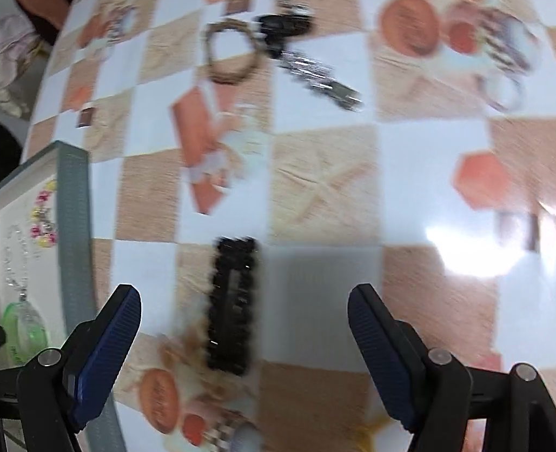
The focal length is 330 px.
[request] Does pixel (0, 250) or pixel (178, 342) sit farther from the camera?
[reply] pixel (0, 250)
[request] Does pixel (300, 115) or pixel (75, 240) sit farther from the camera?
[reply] pixel (75, 240)
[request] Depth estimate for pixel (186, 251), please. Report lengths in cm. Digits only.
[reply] 21.0
